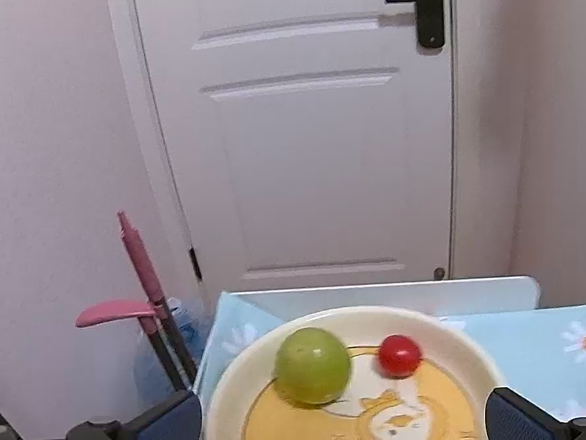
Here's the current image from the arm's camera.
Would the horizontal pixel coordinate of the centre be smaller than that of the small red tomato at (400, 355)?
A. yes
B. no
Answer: A. yes
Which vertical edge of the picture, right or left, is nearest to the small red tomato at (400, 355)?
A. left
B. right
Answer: B. right
